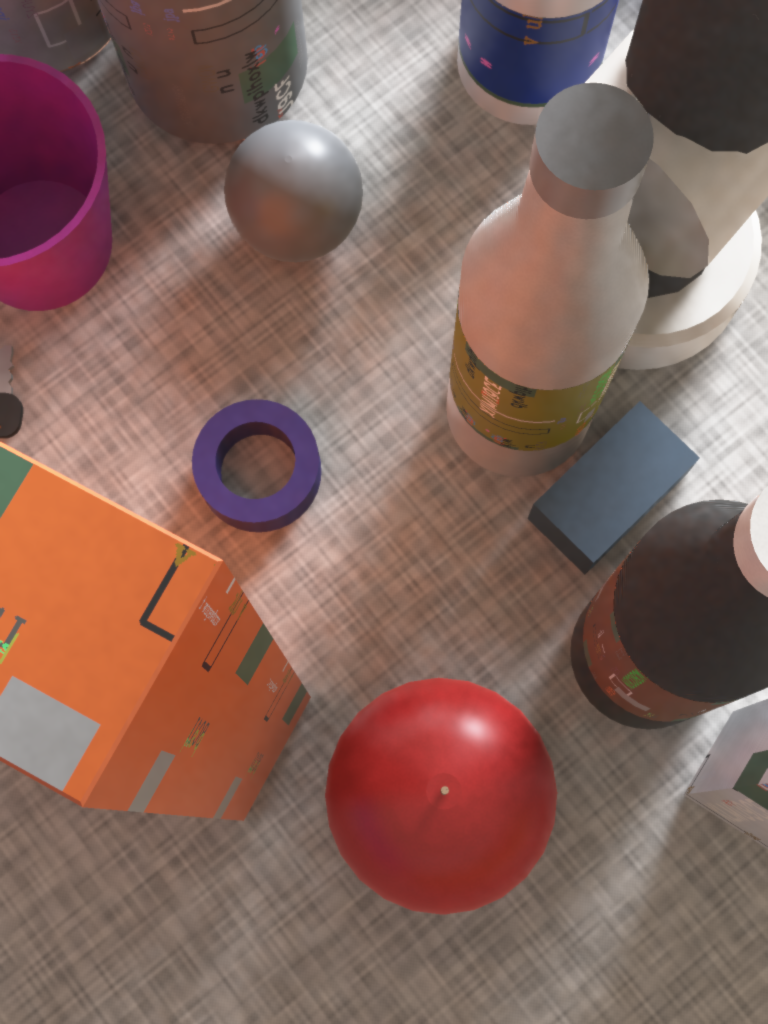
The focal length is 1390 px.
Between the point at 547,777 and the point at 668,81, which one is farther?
the point at 547,777

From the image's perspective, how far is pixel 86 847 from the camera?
54.1cm

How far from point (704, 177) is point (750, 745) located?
190 mm

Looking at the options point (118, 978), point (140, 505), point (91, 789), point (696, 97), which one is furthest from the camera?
point (140, 505)

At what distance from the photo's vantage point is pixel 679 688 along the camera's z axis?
0.425 m

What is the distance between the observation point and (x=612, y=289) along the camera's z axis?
1.363ft

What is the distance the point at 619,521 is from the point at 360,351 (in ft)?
0.431

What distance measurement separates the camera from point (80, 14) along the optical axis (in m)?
0.583

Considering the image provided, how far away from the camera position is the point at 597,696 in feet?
1.737

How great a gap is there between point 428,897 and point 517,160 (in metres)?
0.314

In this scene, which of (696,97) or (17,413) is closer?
(696,97)

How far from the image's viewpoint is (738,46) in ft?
1.243

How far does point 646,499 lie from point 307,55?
0.810 feet

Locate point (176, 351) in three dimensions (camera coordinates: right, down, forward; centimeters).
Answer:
(-8.7, -6.8, 58.7)

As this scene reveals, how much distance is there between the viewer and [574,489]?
21.43 inches

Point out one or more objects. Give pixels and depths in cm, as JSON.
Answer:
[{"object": "bottle", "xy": [552, 288], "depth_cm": 40.8}, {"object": "ball", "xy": [293, 191], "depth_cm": 54.4}]

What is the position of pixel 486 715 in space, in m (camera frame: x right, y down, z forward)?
(0.036, 0.071, 0.485)

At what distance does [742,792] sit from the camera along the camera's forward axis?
18.07 inches
